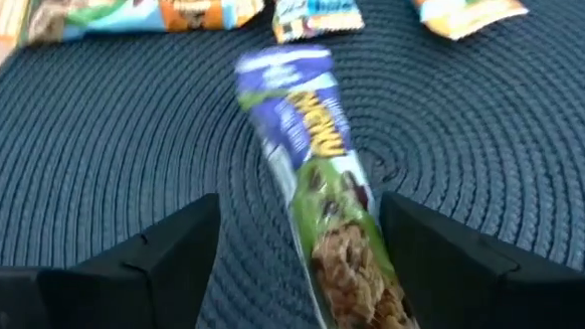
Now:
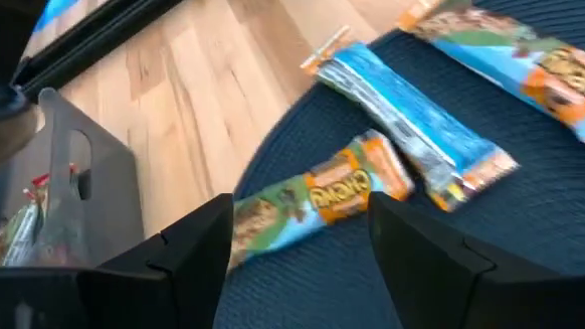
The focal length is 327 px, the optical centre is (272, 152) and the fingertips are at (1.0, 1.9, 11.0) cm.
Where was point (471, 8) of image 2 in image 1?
out of view
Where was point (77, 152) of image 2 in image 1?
out of view
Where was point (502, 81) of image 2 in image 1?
out of view
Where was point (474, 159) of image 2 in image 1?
[329, 7]
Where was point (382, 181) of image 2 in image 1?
out of view
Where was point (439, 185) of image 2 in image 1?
[285, 15]
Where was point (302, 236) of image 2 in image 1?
[135, 27]
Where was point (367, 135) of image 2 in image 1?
out of view
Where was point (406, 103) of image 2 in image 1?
out of view
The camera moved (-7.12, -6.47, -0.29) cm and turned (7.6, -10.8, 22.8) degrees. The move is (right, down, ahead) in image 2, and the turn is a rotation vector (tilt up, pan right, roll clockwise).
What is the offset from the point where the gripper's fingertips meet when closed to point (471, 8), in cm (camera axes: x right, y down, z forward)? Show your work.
In image 1: out of view, so can't triangulate
Estimated depth ≈ 19.4 cm
Right of the camera ≈ 12.0 cm
Down from the camera ≈ -8.6 cm
Offset = (right, down, depth) - fingertips = (12.0, -8.6, 19.4) - (1.0, 1.9, 11.0) = (11.0, -10.5, 8.4) cm
Between the fingers? no
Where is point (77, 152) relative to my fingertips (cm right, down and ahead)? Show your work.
In image 1: out of view, so can't triangulate
Estimated depth ≈ 22.5 cm
Right of the camera = (x - centre x) * depth / focal length = (77 - 272) * 22.5 / 327 = -13.4 cm
Down from the camera = (y - centre y) * depth / focal length = (152 - 152) * 22.5 / 327 = 0.0 cm
Offset = (right, down, depth) - fingertips = (-13.4, 0.0, 22.5) - (1.0, 1.9, 11.0) = (-14.4, -1.9, 11.5) cm
Between the fingers? no
